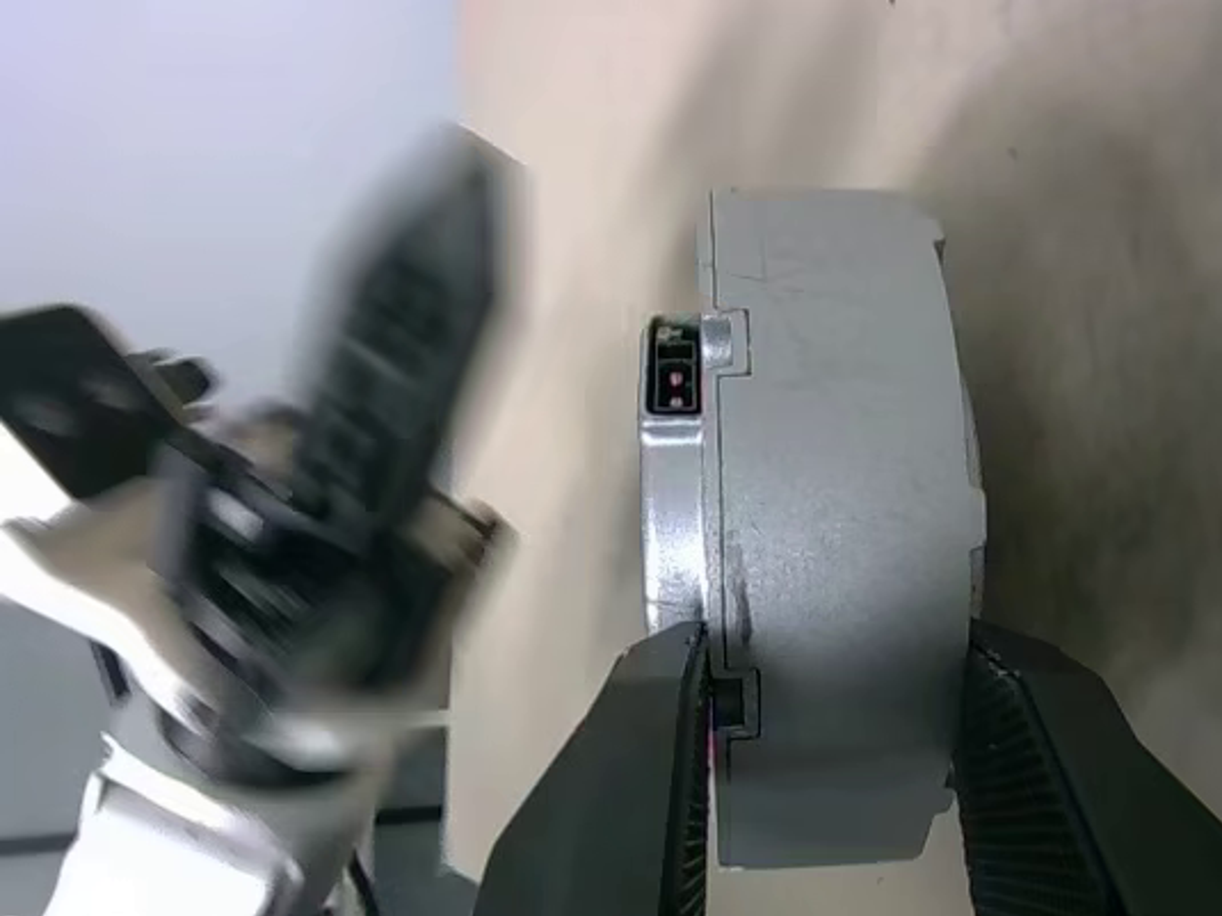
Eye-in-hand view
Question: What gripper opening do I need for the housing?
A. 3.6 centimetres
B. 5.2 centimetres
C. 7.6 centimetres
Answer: A.

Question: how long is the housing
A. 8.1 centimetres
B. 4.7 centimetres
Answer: A.

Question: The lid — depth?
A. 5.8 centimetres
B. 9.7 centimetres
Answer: B.

